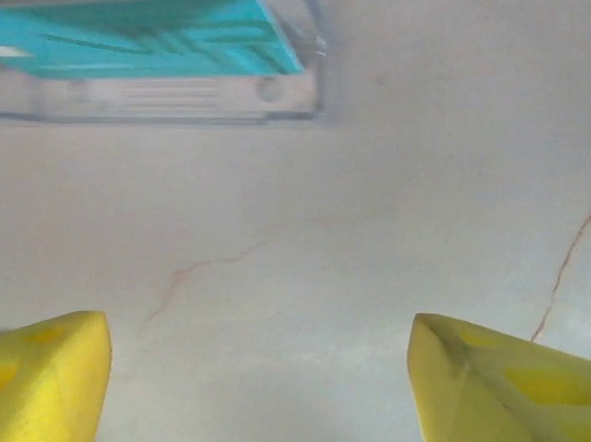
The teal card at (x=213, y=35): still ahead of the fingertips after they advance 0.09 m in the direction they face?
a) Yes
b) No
b
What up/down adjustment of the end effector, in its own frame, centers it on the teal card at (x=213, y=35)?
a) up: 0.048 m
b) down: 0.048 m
a
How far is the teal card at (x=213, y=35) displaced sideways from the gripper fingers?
Left: 0.011 m
